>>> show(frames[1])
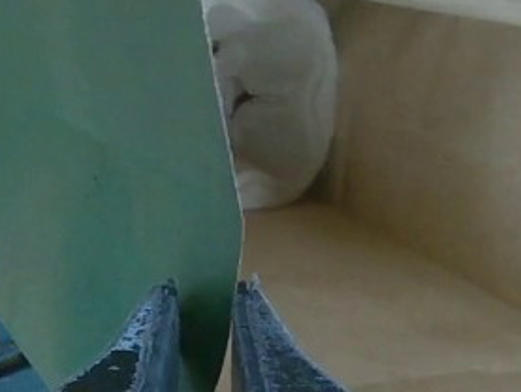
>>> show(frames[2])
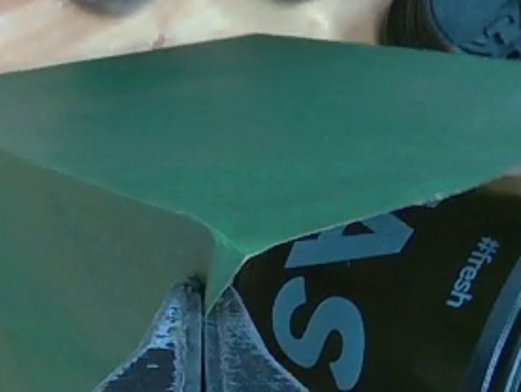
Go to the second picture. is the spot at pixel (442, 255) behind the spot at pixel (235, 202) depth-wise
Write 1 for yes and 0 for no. 1
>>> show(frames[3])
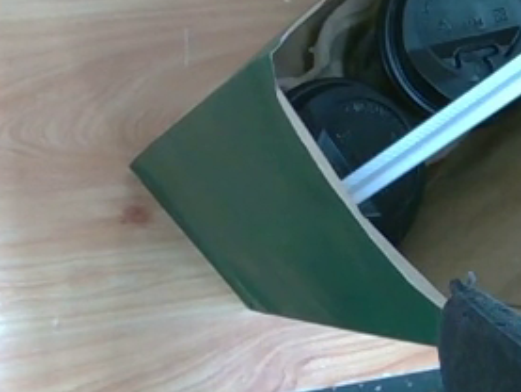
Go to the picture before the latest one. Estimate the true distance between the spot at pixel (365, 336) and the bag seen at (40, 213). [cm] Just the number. 8.3
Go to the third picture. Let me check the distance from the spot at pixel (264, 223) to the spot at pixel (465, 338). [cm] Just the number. 18.5
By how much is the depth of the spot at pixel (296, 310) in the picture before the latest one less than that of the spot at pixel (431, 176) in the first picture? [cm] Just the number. 14.8
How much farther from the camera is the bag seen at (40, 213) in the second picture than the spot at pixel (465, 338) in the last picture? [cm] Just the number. 5.8
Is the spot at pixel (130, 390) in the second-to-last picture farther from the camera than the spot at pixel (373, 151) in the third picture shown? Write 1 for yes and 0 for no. 0
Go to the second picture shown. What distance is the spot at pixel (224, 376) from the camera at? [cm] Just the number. 9.8
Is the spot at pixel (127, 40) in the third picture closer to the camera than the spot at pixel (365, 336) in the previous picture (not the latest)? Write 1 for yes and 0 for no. 0
